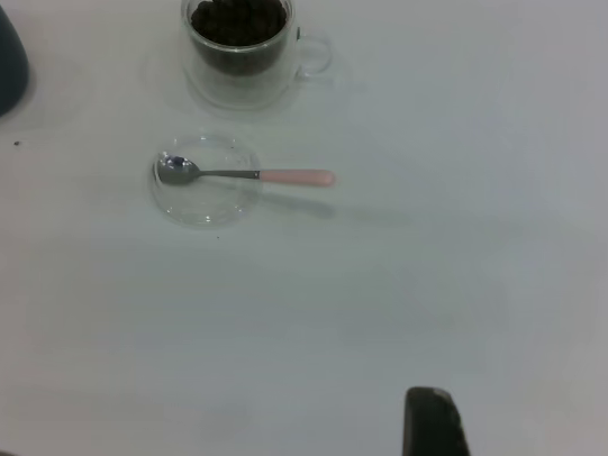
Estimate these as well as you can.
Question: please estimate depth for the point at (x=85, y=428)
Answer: 44.5cm

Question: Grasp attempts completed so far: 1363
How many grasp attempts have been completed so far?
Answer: 1363 grasp attempts

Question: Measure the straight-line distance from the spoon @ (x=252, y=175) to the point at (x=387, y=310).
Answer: 15.3cm

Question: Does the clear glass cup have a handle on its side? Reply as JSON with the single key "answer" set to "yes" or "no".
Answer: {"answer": "yes"}

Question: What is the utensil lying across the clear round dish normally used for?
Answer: It is normally used for stirring or scooping food and drinks.

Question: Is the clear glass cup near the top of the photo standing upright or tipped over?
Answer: The glass cup is standing upright.

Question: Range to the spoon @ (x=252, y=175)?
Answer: 54.7cm

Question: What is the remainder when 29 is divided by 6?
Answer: The remainder is 5

